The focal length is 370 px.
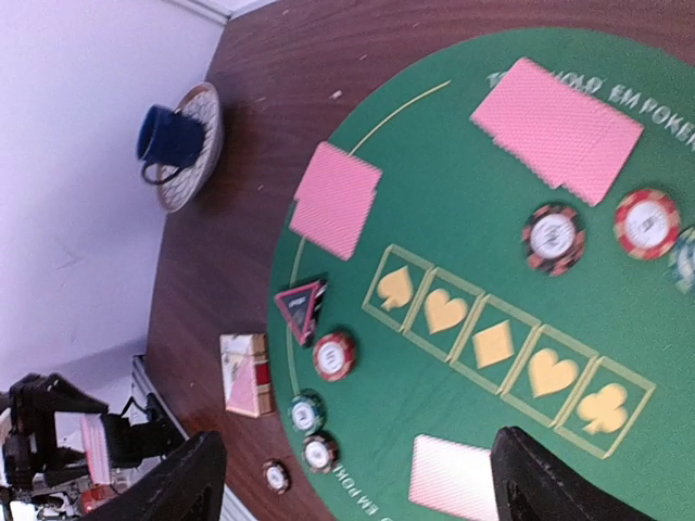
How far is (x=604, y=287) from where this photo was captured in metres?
0.192

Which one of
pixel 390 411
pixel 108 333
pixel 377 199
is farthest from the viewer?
pixel 108 333

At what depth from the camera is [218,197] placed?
483mm

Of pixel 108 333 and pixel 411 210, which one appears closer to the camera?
pixel 411 210

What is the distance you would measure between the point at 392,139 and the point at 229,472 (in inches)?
18.26

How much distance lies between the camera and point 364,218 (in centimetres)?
31.5

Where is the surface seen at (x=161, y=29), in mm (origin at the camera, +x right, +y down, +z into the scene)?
(-349, -415, 519)

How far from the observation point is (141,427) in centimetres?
50.9

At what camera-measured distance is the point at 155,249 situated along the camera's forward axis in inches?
25.91

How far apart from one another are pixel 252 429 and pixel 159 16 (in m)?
0.692

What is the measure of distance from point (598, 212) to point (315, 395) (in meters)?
0.286

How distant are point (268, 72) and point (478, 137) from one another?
31.9 cm

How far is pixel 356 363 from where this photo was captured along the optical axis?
1.010ft

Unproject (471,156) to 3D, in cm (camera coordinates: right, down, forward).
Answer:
(8.8, -7.5, 25.7)

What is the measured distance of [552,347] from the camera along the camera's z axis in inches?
8.26

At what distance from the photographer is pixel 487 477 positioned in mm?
224

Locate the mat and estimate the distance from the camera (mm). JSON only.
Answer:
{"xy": [434, 195], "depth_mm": 275}

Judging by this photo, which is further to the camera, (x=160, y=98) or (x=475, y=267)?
(x=160, y=98)
